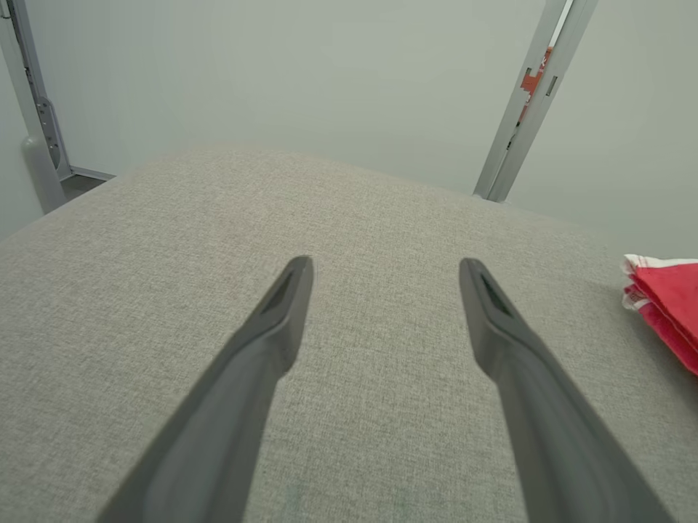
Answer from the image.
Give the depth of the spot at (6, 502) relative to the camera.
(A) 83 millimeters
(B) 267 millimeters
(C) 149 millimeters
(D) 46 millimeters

(C) 149 millimeters

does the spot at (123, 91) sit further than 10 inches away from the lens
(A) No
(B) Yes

(B) Yes

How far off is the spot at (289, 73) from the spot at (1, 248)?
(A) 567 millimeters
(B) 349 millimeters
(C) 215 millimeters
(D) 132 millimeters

(A) 567 millimeters

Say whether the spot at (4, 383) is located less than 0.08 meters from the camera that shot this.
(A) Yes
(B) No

(B) No

